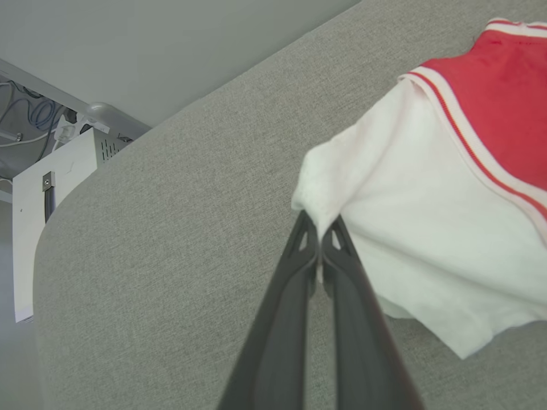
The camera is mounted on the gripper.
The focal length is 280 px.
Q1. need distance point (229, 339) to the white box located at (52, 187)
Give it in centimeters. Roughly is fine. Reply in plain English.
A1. As the crow flies, point (229, 339) to the white box located at (52, 187) is 62 centimetres.

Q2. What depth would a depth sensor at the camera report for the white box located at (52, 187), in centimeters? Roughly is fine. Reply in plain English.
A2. The distance between the lens and the white box located at (52, 187) is 62 centimetres.

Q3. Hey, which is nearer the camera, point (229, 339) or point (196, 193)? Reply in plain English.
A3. Of point (229, 339) and point (196, 193), the lower depth value goes to point (229, 339).

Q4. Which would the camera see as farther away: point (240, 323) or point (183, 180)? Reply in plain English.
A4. Ranking point (240, 323) and point (183, 180) by depth, the farther comes out as point (183, 180).

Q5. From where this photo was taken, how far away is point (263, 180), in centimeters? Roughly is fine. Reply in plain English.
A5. From the lens, point (263, 180) is about 21 centimetres away.

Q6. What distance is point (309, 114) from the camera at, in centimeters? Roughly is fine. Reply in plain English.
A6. Seen from the camera, point (309, 114) lies at a depth of 21 centimetres.

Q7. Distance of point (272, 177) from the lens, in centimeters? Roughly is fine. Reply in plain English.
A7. Measured from the camera, point (272, 177) is 21 centimetres away.

